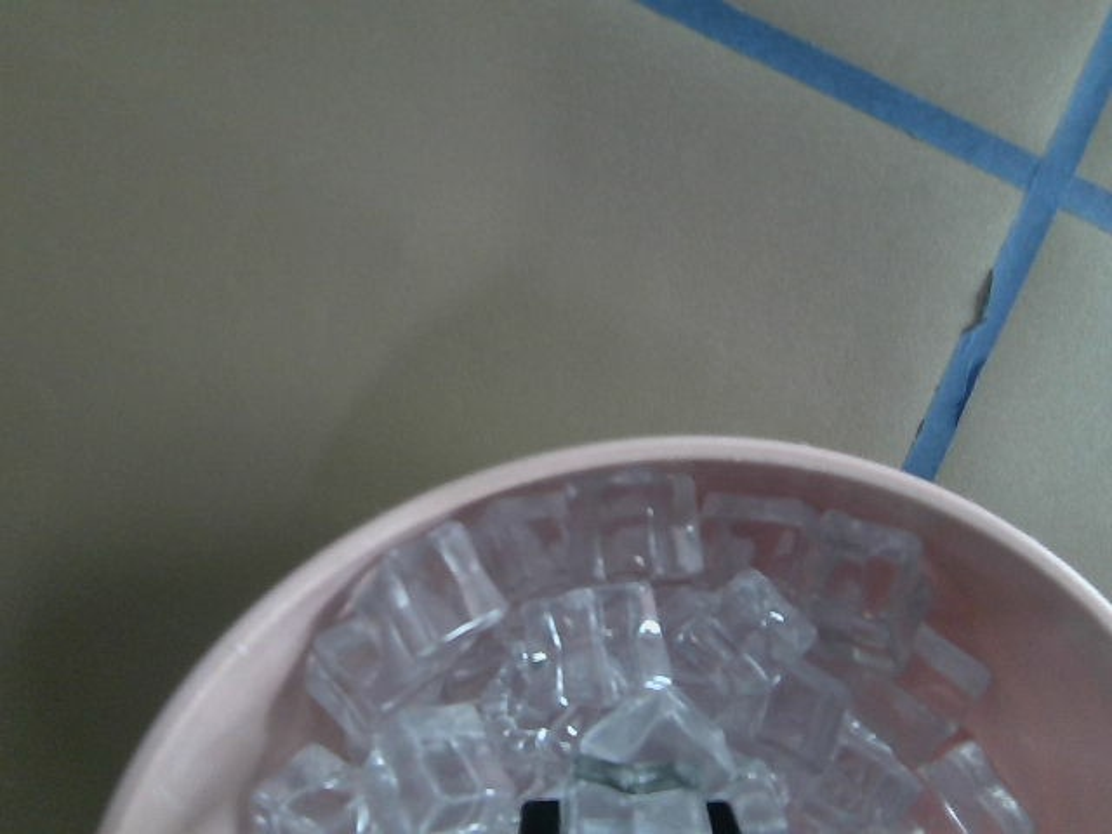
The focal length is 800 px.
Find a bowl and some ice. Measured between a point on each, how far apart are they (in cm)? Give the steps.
Bowl: pixel (1013, 603), depth ≈ 14.7 cm
Ice: pixel (635, 520), depth ≈ 16.4 cm
Offset across the image ≈ 6.9 cm
Depth offset = 16.4 - 14.7 = 1.7 cm
Straight-line distance = sqrt(offset across the image^2 + depth offset^2) = sqrt(6.9^2 + 1.7^2) = 7.1 cm
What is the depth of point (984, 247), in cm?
22.5
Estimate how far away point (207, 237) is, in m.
0.213
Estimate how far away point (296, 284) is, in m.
0.215
